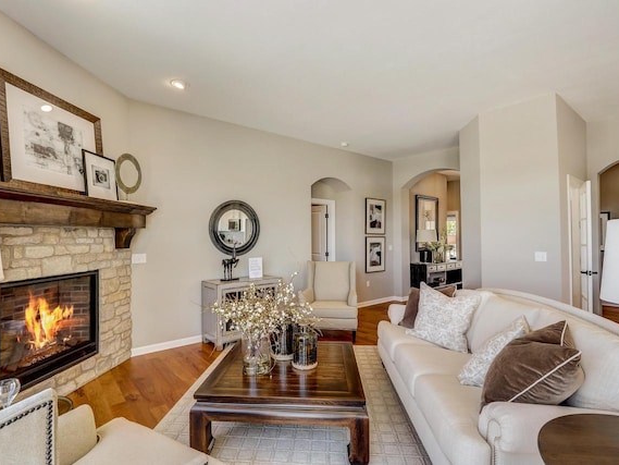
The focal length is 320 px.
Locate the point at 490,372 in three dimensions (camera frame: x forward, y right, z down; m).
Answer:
(1.56, 0.88, 0.68)

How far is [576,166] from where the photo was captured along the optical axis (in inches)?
162

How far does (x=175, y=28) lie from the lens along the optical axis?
7.72ft

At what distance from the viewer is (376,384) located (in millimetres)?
2839

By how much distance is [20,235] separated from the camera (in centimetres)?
228

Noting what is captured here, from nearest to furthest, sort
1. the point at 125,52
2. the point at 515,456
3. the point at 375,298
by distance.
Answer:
the point at 515,456 < the point at 125,52 < the point at 375,298

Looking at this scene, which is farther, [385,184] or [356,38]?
[385,184]

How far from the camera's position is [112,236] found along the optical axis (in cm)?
323

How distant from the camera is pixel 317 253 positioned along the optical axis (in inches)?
247

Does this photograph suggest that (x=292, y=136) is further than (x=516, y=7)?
Yes

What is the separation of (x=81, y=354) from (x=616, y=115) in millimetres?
6882

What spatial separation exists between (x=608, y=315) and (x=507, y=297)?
14.3 feet

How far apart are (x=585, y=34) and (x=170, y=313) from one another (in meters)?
4.75

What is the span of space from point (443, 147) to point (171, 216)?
4555 millimetres

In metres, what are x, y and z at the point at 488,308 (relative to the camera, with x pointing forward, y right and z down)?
(2.44, 1.36, 0.58)

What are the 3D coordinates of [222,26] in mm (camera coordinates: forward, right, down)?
(2335, -645, -1519)

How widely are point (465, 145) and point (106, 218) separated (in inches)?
177

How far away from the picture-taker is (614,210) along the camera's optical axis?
6378 mm

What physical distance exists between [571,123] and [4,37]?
225 inches

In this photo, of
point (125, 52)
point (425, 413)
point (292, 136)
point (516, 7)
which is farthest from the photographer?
point (292, 136)

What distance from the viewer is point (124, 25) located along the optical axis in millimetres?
2304

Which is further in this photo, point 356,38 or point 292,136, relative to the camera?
point 292,136

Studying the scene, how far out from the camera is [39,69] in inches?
97.2
